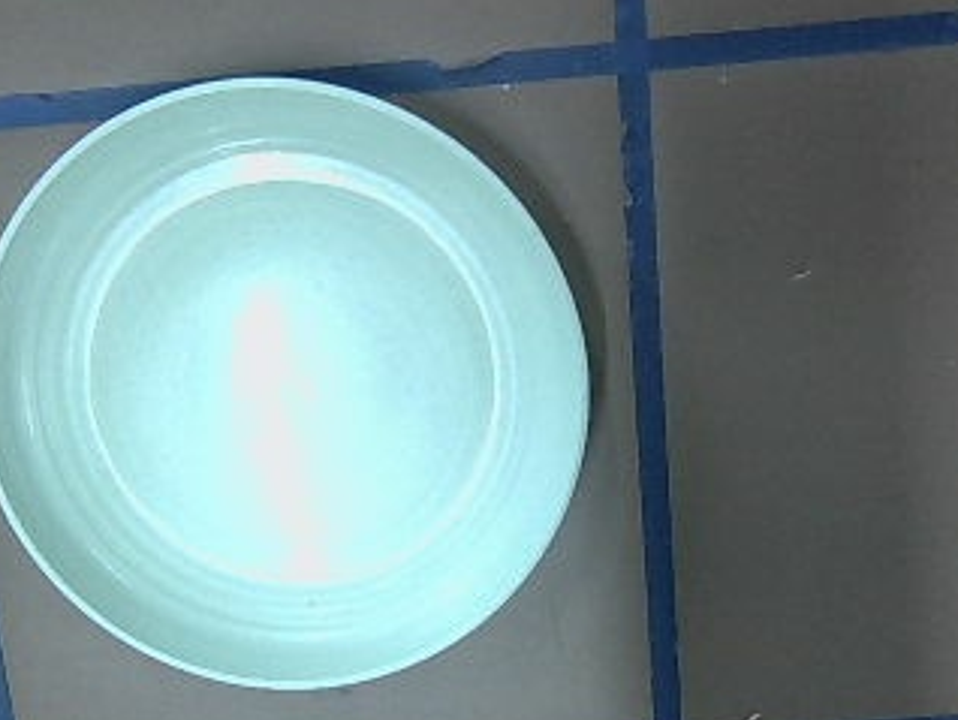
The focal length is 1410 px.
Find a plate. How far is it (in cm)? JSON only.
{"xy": [281, 353], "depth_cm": 46.1}
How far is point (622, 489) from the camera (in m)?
0.478
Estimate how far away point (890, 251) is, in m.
0.455
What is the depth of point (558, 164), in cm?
45.1
